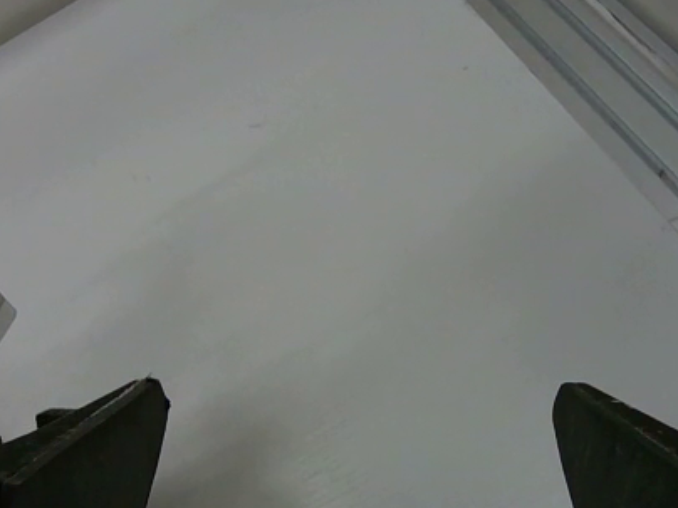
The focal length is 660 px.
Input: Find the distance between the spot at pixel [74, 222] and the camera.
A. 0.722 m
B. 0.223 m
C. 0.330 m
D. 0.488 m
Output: D
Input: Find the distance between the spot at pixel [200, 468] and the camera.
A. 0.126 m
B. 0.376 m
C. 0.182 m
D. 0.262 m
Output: B
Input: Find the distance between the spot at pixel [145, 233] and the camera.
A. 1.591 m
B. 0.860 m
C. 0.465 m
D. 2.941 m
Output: C
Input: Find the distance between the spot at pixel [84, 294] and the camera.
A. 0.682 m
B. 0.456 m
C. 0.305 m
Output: B
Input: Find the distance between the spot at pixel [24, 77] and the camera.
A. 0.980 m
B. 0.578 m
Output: B
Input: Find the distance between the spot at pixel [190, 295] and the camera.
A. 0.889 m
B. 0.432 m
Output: B
